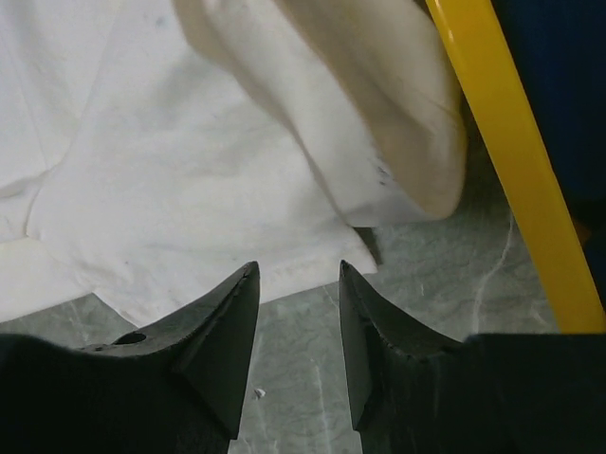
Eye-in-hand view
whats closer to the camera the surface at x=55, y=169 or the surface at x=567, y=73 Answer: The surface at x=567, y=73.
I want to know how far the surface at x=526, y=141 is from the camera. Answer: 9.0 cm.
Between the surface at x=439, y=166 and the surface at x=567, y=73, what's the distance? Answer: 5.9 cm.
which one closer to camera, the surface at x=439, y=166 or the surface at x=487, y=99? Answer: The surface at x=487, y=99.
